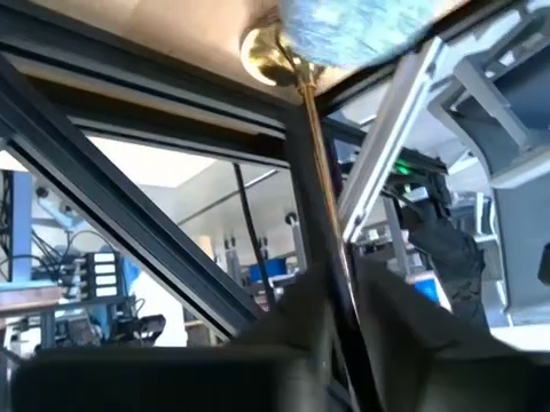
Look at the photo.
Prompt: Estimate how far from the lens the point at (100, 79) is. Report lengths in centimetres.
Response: The point at (100, 79) sits about 19.5 cm away.

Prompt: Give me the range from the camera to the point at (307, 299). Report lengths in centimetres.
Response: The depth is 7.6 cm.

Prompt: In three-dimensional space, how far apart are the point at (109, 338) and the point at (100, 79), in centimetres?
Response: roughly 158.5 cm

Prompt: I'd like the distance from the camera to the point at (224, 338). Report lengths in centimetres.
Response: The camera is 20.1 cm from the point at (224, 338).

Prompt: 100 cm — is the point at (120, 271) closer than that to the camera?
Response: No

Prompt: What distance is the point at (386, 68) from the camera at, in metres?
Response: Depth: 0.251 m.

